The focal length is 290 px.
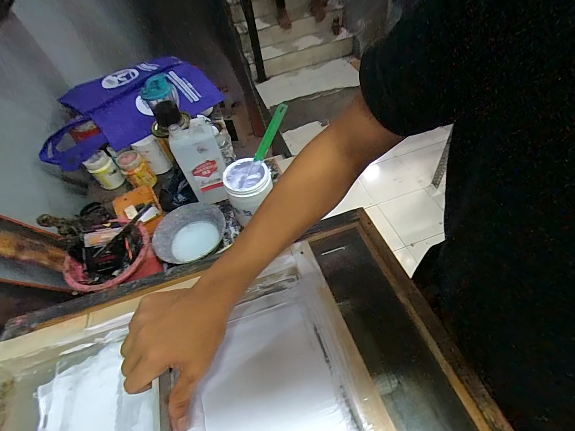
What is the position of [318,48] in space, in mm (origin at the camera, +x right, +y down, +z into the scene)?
(272, -1458, 2525)

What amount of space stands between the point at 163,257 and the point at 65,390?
26.3 centimetres

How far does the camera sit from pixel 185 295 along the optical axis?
0.313 m

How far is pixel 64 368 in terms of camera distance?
0.389 meters

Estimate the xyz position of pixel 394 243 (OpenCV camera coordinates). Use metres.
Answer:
(0.556, 0.145, 1.510)

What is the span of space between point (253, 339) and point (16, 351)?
0.302m

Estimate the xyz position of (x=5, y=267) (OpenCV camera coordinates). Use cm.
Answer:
(-56.0, 10.3, 57.5)

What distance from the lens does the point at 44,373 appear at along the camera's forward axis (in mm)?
390

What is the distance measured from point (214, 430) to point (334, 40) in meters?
2.882

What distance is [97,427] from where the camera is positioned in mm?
346

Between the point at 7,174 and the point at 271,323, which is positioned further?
the point at 7,174

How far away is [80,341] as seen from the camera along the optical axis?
388 mm

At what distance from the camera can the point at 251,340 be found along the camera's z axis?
396 millimetres

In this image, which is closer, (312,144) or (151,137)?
(312,144)

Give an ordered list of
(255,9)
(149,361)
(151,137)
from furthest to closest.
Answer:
1. (255,9)
2. (151,137)
3. (149,361)

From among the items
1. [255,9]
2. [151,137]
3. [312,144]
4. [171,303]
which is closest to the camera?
[171,303]

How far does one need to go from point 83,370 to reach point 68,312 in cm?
10.4

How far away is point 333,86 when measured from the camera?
2.705 meters

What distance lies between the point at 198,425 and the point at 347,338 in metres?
0.195

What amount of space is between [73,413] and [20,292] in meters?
0.286

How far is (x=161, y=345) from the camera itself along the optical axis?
0.284 metres

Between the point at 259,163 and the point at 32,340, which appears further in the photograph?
the point at 259,163

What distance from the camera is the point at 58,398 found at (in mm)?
366
